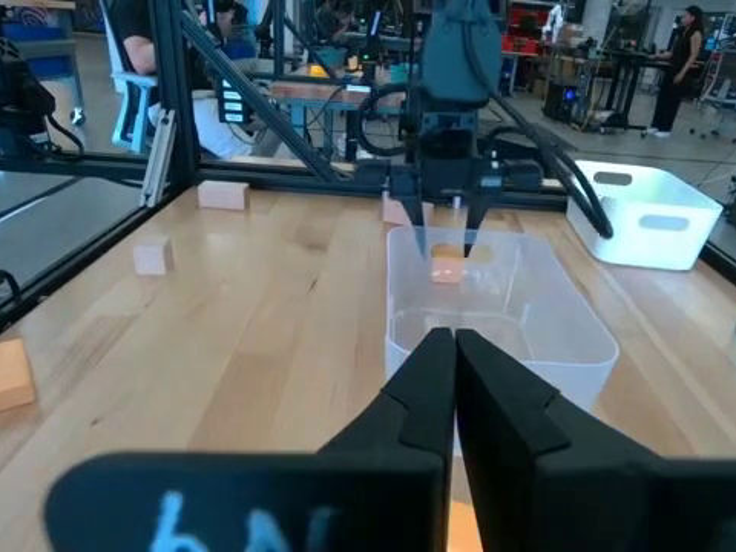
the orange block located at [2, 385] forward separation from the fingertips along the gripper's axis:
17 centimeters
pre-approach TCP alignment for the orange block located at [2, 385]:
27 centimeters left / 12 centimeters down
